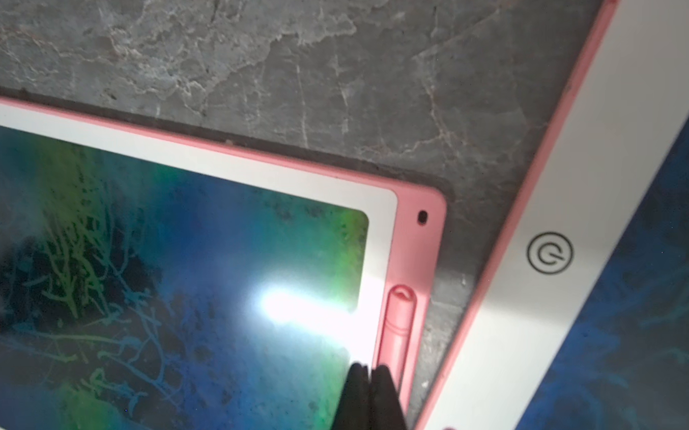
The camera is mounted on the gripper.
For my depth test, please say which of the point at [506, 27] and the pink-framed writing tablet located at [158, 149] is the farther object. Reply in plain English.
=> Of the point at [506, 27] and the pink-framed writing tablet located at [158, 149], the one sitting further away is the pink-framed writing tablet located at [158, 149].
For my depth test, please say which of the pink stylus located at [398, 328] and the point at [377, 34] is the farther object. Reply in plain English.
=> Of the pink stylus located at [398, 328] and the point at [377, 34], the one sitting further away is the pink stylus located at [398, 328].
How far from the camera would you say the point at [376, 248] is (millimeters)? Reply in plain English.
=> The point at [376, 248] has a depth from the camera of 119 mm.
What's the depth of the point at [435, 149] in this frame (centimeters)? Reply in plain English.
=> The camera is separated from the point at [435, 149] by 10.5 cm.
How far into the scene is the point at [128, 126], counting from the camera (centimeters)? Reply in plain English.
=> In this image, the depth of the point at [128, 126] is roughly 14.0 cm.
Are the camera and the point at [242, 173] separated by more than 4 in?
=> Yes.
